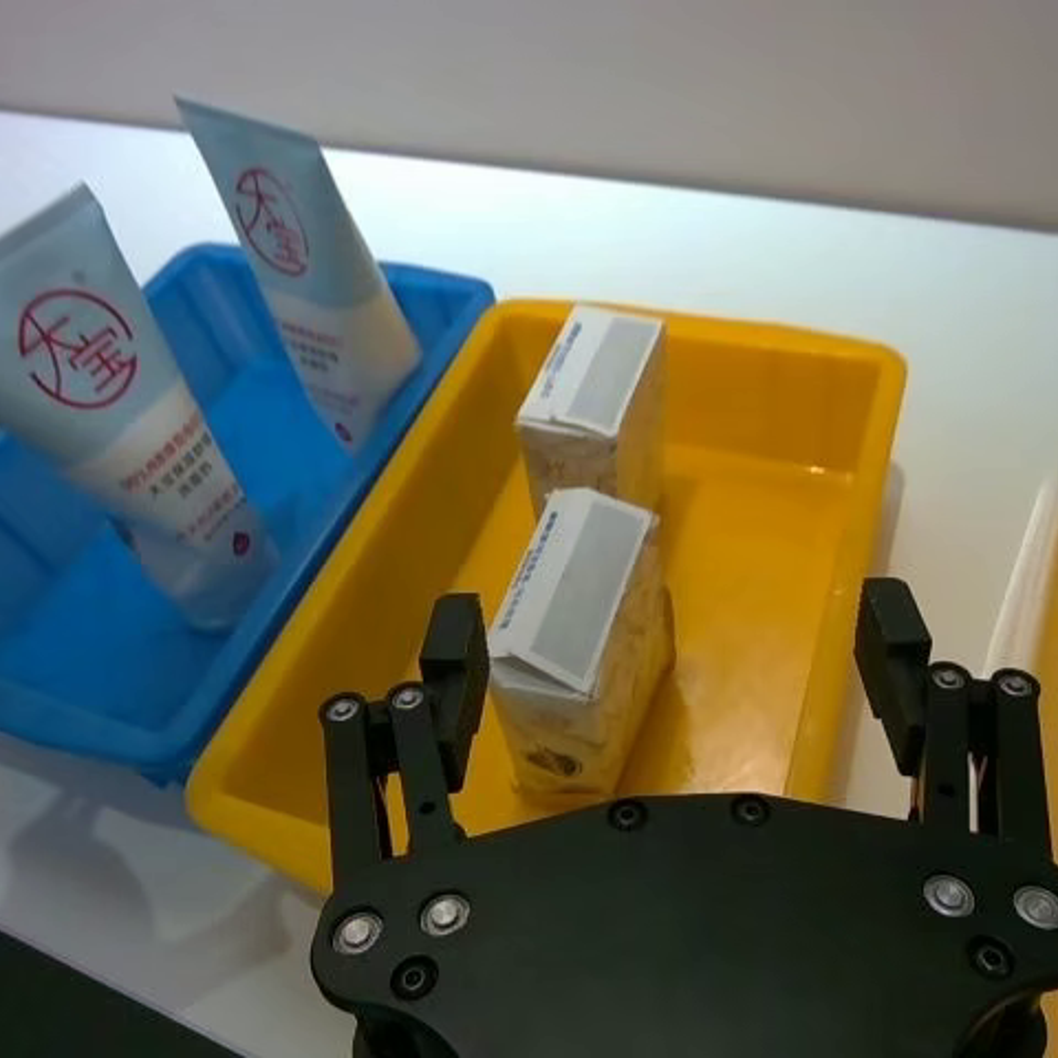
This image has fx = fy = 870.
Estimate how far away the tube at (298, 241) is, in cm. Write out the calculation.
True size ≈ 12.0 cm
Opposite edges: (236, 115), (383, 411)
Size in pixels = √((383 − 236)² + (411 − 115)²) = 330 px
Depth = focal length × true size / size in pixels = 870 × 12.0 / 330 = 31.6 cm
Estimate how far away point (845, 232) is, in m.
0.510
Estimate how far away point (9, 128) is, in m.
0.691
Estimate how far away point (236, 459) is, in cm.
43.1
